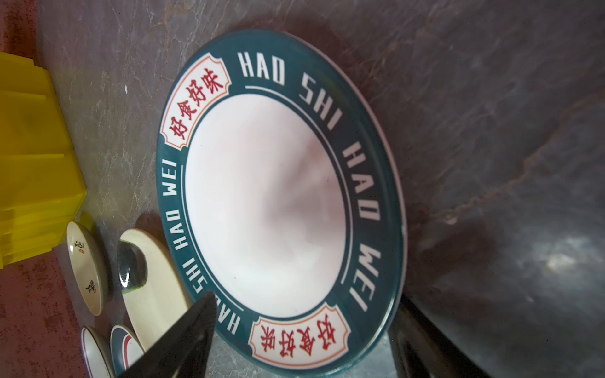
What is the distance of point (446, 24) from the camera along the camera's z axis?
76mm

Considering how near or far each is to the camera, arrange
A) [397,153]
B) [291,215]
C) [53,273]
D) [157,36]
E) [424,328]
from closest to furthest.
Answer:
1. [424,328]
2. [397,153]
3. [291,215]
4. [157,36]
5. [53,273]

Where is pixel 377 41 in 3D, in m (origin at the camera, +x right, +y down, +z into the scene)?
(0.033, -0.056, 0.088)

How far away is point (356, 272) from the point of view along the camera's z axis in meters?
0.096

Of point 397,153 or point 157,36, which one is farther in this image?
point 157,36

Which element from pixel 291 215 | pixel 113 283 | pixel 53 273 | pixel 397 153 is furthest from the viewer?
pixel 53 273

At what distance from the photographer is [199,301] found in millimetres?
86

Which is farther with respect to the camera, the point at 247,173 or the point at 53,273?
the point at 53,273

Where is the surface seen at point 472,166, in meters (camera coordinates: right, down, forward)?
(0.064, -0.006, 0.078)

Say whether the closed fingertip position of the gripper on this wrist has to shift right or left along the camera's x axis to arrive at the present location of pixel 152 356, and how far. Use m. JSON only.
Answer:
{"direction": "left", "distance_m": 0.043}

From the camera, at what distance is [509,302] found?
7.8 centimetres

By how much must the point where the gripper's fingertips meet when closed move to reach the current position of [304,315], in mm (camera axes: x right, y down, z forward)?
(4, 19, 25)

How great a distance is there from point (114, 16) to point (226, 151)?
0.201 metres

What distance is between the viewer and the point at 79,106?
0.300 metres

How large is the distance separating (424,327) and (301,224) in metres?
0.064

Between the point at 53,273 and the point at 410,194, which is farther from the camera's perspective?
the point at 53,273

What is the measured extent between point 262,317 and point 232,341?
30mm

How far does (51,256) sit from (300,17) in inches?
35.37

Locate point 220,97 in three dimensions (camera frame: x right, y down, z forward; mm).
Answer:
(-47, -48, 127)

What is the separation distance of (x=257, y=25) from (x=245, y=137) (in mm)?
58

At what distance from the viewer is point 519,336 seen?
0.078 m

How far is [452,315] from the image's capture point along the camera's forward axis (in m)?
0.088

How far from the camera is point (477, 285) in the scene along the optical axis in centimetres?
8.2

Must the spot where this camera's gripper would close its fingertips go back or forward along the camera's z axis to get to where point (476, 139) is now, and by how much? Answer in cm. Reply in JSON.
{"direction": "back", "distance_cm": 1.8}

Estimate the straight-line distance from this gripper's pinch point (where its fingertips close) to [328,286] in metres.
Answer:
0.022

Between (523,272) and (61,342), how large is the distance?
0.916m

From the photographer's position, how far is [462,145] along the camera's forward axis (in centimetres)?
7.9
